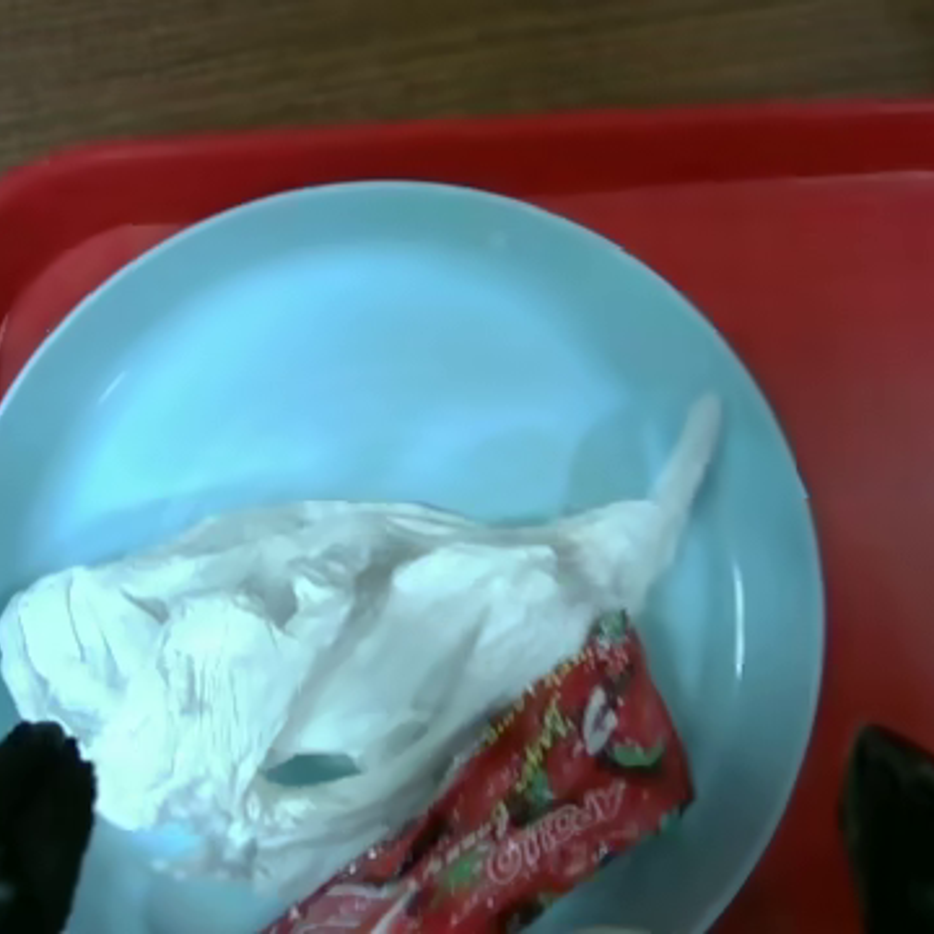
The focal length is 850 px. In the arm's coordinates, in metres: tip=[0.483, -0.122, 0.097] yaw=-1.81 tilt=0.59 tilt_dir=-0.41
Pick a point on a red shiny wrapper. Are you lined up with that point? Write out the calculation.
Red shiny wrapper: pixel (543, 792)
Where the gripper would land: (416, 681)
Offset right in the image ≈ 0.025 m
Offset up in the image ≈ -0.021 m
Image right, in the arm's axes = (cos(yaw), sin(yaw)) = (cos(-1.81), sin(-1.81)) = (-0.237, -0.972)
Image up, in the arm's axes = (-sin(yaw), cos(yaw)) = (0.972, -0.237)
Move = offset right * image right + offset up * image up = 0.025 * (-0.237, -0.972) + (-0.021) * (0.972, -0.237) = (-0.026, -0.019) m
Target = tip + move = (0.483, -0.122) + (-0.026, -0.019) = (0.457, -0.141) m
Length of the move = sqrt((-0.026)^2 + (-0.019)^2) = 0.032 m
Lined up (within 0.02 m)? 0.032 >= 0.02, so no
